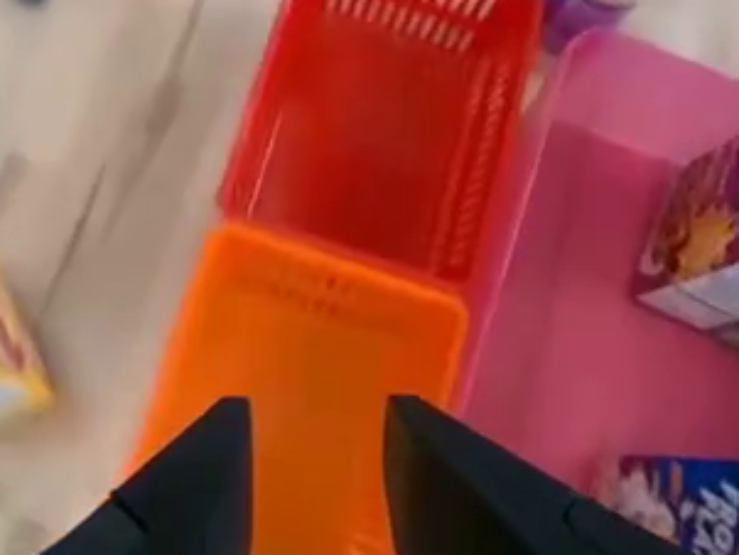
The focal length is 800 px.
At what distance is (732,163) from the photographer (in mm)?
381

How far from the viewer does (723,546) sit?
0.962 feet

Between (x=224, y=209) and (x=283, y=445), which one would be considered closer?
(x=224, y=209)

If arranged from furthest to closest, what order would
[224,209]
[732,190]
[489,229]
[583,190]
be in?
[583,190]
[732,190]
[489,229]
[224,209]

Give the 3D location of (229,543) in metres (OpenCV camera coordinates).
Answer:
(-0.014, 0.026, 0.077)

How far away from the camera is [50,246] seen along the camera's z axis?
358 millimetres

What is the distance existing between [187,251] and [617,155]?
228 mm

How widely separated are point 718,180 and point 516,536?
1.164 feet

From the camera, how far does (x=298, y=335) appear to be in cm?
37.4

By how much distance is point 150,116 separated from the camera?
0.385m

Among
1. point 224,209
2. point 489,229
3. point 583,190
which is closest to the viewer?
point 224,209

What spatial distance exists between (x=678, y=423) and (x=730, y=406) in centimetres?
2.9

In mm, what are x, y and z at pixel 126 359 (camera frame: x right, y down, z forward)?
(-112, 38, 355)

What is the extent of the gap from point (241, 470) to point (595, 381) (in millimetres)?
345

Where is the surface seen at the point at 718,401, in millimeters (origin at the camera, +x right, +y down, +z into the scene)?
(170, 62, 417)

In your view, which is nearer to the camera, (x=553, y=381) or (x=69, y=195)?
(x=69, y=195)

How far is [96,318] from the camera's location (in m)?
0.356

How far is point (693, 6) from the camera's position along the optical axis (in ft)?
1.553

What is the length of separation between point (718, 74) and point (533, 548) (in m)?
0.360

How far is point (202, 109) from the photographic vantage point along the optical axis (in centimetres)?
39.2

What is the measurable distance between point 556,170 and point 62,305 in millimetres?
256

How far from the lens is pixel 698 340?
1.387 ft

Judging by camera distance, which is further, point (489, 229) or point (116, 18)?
point (116, 18)
